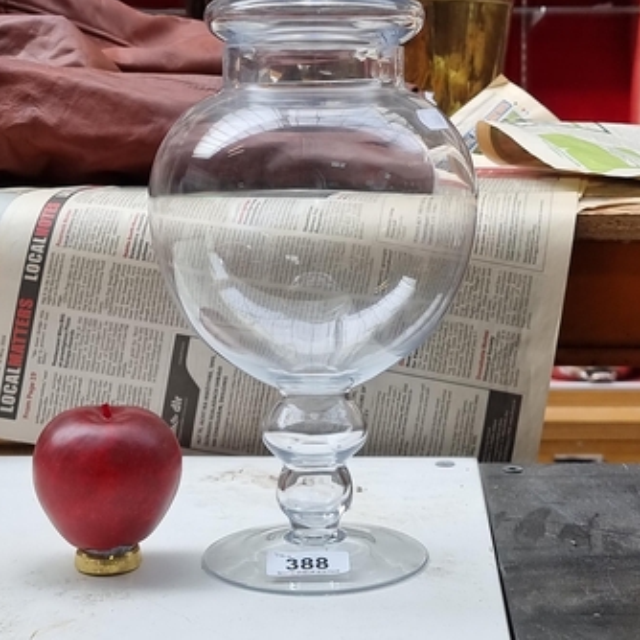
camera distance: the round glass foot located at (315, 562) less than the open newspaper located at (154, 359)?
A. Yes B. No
A. Yes
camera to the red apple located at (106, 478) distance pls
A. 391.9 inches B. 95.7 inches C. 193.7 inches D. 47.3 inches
D. 47.3 inches
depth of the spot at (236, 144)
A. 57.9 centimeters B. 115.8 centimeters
B. 115.8 centimeters
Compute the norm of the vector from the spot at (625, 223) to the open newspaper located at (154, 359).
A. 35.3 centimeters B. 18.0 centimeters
A. 35.3 centimeters
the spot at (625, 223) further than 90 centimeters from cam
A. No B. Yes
B. Yes
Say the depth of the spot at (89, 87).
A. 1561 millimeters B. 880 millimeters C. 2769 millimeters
A. 1561 millimeters
